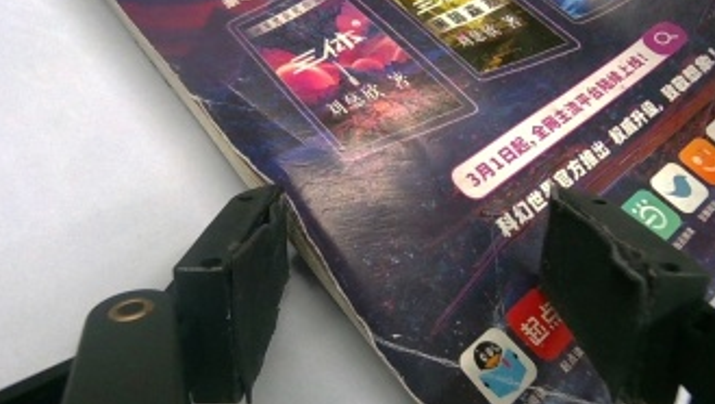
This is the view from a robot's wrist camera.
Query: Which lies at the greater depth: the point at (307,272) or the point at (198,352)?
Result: the point at (307,272)
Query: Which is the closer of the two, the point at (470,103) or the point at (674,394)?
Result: the point at (674,394)
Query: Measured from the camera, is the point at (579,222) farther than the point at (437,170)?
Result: nope
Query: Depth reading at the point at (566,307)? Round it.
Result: 8 cm
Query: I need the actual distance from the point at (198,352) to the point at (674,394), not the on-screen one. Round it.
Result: 7 cm
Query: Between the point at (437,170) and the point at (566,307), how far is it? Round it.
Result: 4 cm
